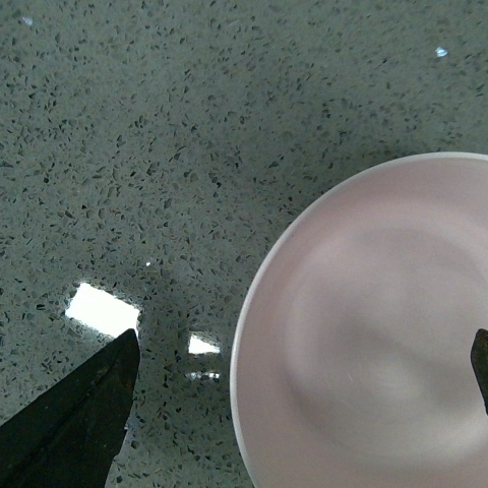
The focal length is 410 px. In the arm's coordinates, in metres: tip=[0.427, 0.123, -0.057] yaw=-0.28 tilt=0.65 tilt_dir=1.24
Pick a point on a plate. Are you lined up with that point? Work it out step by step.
Plate: at (432, 248)
Where the gripper would land if lowered vertically: (281, 328)
Error right in the image: about 0.055 m
Error up in the image: about 0.029 m
Image right, in the arm's axes = (cos(yaw), sin(yaw)) = (cos(-0.28), sin(-0.28)) = (0.961, -0.276)
Image up, in the arm's axes = (-sin(yaw), cos(yaw)) = (0.276, 0.961)
Move = error right * image right + error up * image up = 0.055 * (0.961, -0.276) + 0.029 * (0.276, 0.961) = (0.061, 0.013) m
New position = tip + move = (0.427, 0.123) + (0.061, 0.013) = (0.488, 0.136) m
Length of the move = sqrt(0.061^2 + 0.013^2) = 0.062 m
Lined up (within 0.02 m)? 0.062 >= 0.02, so no
